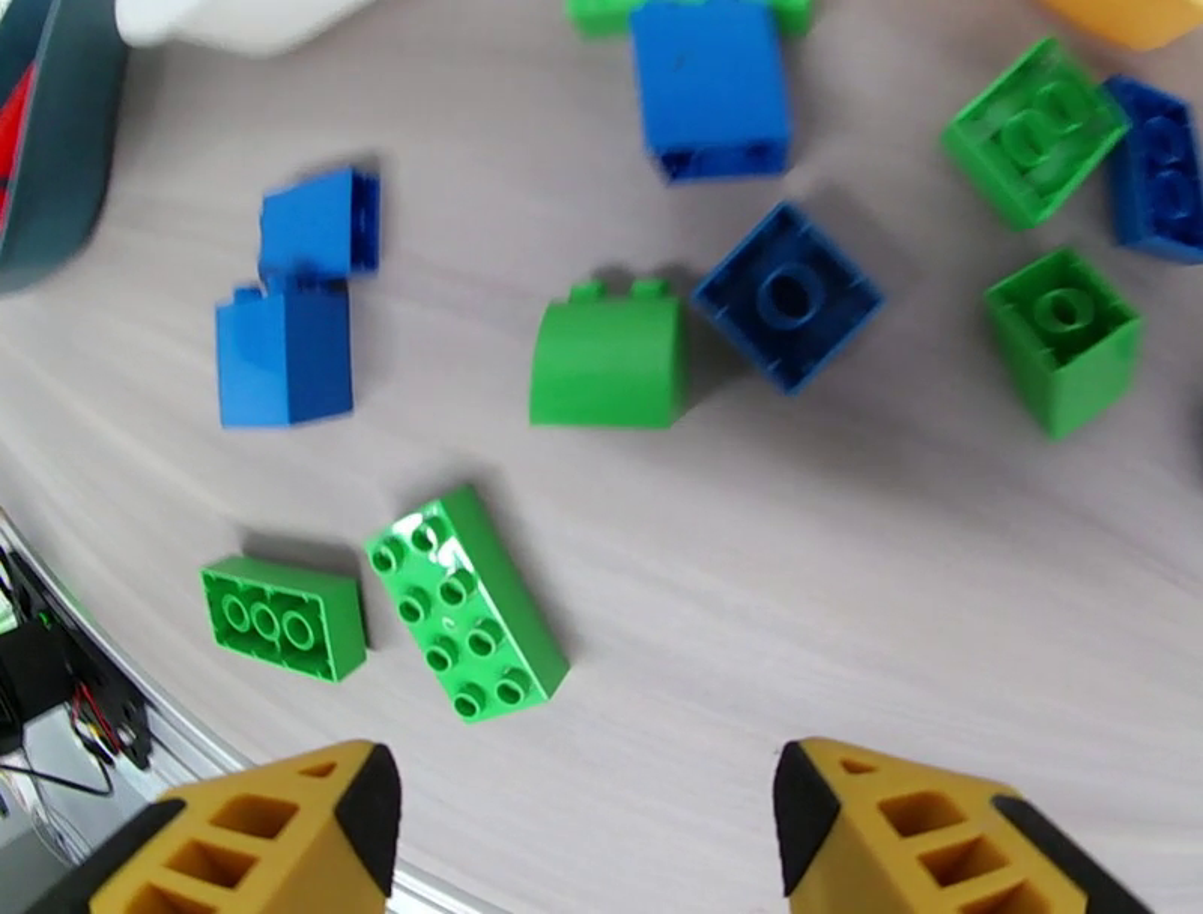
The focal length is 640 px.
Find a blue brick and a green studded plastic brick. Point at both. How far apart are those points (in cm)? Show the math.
Blue brick: at (787, 296), depth ≈ 13.4 cm
Green studded plastic brick: at (448, 576), depth ≈ 16.6 cm
Difference in the image plane ≈ 10.6 cm
Depth difference = 16.6 − 13.4 = 3.2 cm
Total distance = √(difference in the image plane² + depth difference²) = √(10.6² + 3.2²) = 11.1 cm
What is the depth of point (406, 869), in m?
0.227
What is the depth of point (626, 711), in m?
0.181
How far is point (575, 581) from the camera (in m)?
0.176
